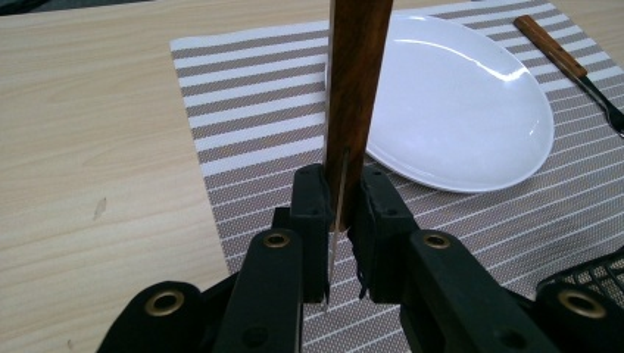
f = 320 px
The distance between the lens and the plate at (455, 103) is 28.8 cm.
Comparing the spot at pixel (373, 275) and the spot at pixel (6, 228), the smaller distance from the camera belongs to the spot at pixel (373, 275).
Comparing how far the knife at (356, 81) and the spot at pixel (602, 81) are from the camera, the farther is the spot at pixel (602, 81).
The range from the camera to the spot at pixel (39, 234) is 19.9 cm.
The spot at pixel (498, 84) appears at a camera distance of 30.3 cm.
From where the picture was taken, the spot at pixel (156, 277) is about 19.4 cm away.
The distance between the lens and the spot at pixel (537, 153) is 25.5 cm.
